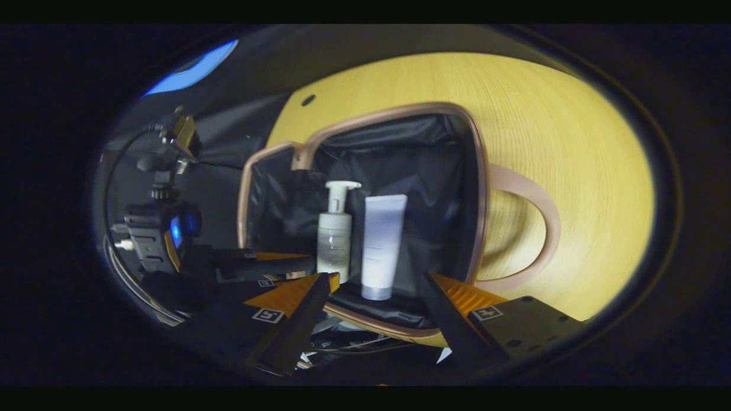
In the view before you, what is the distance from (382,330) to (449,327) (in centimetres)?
12.9

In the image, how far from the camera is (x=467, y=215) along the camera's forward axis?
165 mm

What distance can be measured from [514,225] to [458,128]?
0.153 metres

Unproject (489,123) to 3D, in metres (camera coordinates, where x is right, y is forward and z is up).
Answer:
(0.177, 0.179, 0.143)

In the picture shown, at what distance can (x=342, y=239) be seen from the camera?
0.769 feet

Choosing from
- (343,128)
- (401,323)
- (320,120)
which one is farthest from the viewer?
(320,120)

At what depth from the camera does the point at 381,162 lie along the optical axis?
0.799 feet

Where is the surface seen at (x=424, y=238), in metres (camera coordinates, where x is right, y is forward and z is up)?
(0.072, 0.206, -0.044)

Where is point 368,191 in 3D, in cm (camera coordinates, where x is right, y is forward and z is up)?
(0.4, 24.6, 2.1)

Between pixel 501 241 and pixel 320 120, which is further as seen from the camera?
pixel 320 120

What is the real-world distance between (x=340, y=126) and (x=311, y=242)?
8.27 inches

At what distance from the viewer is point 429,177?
208mm

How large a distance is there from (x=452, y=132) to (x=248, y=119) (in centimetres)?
62.5

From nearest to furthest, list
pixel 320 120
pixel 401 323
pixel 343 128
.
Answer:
pixel 401 323, pixel 343 128, pixel 320 120

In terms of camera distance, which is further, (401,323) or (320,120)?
(320,120)

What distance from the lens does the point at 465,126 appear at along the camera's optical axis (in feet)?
0.508

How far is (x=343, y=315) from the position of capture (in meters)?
0.191

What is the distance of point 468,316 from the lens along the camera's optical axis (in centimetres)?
6.5

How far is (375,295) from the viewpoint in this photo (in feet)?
0.686

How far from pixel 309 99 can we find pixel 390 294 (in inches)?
24.19

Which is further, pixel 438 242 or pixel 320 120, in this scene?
pixel 320 120

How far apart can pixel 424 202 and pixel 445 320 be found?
0.510 feet

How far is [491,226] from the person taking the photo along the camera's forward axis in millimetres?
179
